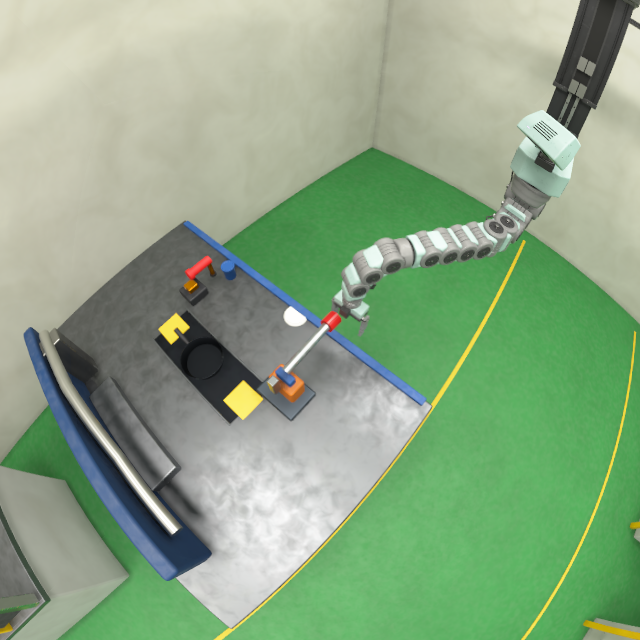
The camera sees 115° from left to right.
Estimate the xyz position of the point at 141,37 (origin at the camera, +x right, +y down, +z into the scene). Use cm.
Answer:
(-94.5, -149.6, 102.0)

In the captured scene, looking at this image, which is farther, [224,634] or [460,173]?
[460,173]

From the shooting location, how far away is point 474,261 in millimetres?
2633

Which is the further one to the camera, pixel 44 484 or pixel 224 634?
pixel 44 484

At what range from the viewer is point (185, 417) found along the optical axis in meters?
1.10

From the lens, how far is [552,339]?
2.23 meters

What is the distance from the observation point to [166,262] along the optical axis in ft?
4.88

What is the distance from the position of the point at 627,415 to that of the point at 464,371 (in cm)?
184.4

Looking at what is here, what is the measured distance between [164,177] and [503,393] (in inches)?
110.07

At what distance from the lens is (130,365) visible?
3.937ft

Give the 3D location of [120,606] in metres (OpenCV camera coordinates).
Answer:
(-1.319, 1.894, 1.190)

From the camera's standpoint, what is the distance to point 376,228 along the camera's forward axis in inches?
110.22

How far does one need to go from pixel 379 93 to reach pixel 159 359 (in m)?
3.49

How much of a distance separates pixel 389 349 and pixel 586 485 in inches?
77.53

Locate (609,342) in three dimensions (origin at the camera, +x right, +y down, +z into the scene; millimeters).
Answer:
(2840, 221, 2212)

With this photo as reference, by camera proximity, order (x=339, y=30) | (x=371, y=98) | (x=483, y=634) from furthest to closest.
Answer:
(x=371, y=98)
(x=339, y=30)
(x=483, y=634)

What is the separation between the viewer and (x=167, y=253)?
151.7cm

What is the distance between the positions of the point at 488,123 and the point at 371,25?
4.879ft

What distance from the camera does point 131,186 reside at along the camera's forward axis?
1.63 metres

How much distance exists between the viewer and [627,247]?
2.05 meters

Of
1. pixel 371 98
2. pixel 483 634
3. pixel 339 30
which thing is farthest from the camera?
pixel 371 98

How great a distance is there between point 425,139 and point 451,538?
145.18 inches

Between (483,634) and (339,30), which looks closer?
(483,634)
